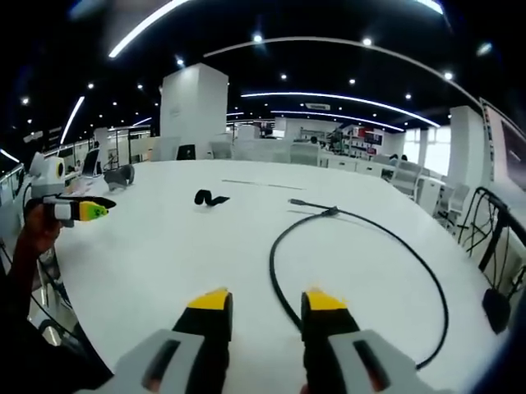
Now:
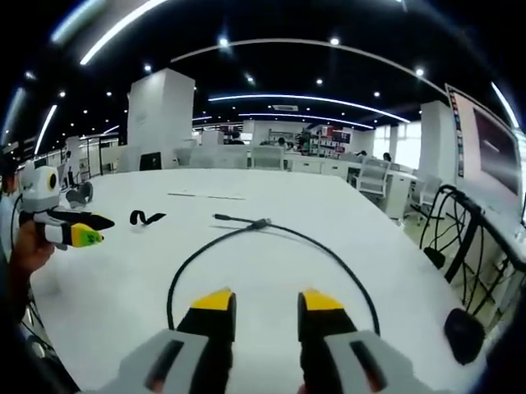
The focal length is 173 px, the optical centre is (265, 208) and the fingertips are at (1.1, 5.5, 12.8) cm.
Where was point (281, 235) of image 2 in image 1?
[351, 222]
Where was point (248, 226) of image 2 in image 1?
[323, 211]
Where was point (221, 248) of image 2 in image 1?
[298, 232]
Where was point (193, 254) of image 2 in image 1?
[278, 237]
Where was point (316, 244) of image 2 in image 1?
[384, 230]
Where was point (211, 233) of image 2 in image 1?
[289, 217]
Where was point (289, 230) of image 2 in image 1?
[361, 216]
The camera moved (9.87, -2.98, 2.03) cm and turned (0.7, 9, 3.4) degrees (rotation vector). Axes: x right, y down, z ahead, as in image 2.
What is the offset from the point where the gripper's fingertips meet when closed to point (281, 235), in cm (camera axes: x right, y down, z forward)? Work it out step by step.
In image 1: (351, 222)
Lens distortion: too large to triangulate
Depth ≈ 33.1 cm
Right of the camera ≈ 3.2 cm
Down from the camera ≈ 5.3 cm
Offset = (right, down, depth) - fingertips = (3.2, 5.3, 33.1) - (1.1, 5.5, 12.8) = (2.1, -0.2, 20.3) cm
Between the fingers? no
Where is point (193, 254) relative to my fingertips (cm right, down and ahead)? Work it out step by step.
In image 1: (278, 237)
Lens distortion: too large to triangulate
Depth ≈ 25.0 cm
Right of the camera ≈ -11.3 cm
Down from the camera ≈ 7.3 cm
Offset = (right, down, depth) - fingertips = (-11.3, 7.3, 25.0) - (1.1, 5.5, 12.8) = (-12.4, 1.8, 12.2) cm
Between the fingers? no
